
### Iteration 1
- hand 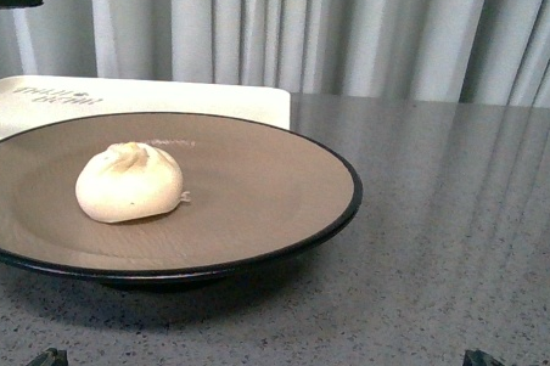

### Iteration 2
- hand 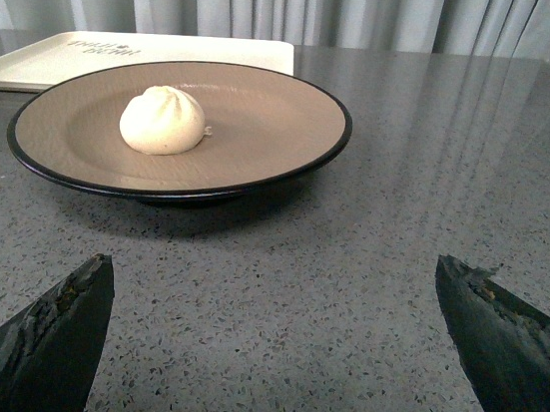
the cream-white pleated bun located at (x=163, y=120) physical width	56 mm
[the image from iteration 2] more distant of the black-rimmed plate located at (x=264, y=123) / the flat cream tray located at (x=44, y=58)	the flat cream tray
